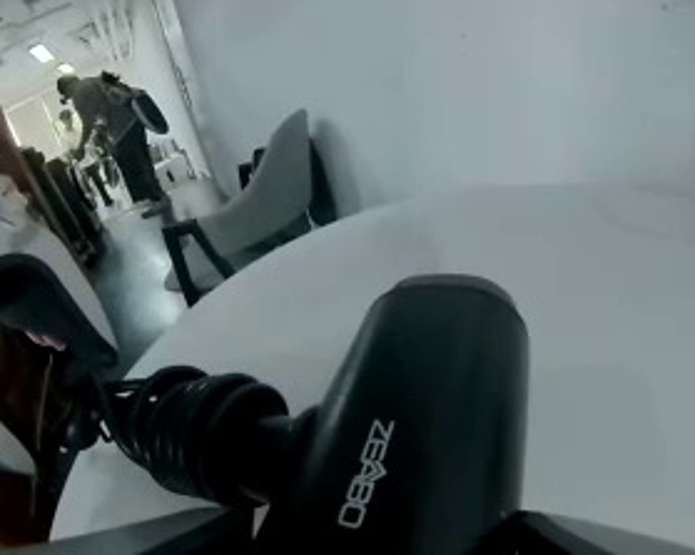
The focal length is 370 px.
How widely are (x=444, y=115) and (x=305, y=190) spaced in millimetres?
500

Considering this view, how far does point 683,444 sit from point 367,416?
0.171 meters

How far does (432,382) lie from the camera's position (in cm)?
10.5

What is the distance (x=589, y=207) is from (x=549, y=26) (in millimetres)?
257

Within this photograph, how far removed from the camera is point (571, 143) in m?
0.432

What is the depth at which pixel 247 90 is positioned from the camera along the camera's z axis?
4.935ft

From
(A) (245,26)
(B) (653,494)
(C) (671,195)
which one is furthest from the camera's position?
(A) (245,26)

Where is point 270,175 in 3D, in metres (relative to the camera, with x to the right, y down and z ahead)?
(-0.189, -0.250, 0.914)

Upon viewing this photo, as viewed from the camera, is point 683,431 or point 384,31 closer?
point 683,431

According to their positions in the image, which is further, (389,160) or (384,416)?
(389,160)

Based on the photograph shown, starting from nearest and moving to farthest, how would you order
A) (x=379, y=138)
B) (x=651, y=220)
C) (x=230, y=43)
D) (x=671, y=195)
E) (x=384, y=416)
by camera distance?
(x=384, y=416) < (x=651, y=220) < (x=671, y=195) < (x=379, y=138) < (x=230, y=43)

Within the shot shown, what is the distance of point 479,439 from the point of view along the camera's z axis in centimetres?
9.5

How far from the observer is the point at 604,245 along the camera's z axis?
0.875 ft

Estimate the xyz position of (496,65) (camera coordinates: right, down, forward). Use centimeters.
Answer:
(20.4, -30.7, 48.3)

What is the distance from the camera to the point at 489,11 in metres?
0.447

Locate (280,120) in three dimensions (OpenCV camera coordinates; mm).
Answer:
(-248, -572, 1342)

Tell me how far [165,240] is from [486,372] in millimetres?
965

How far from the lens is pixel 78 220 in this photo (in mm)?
3082

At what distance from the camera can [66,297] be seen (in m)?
0.204

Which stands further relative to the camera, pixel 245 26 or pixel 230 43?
pixel 230 43

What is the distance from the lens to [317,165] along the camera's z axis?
3.893 feet

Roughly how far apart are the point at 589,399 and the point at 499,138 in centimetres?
47.5

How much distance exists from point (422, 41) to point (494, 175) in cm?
26.0
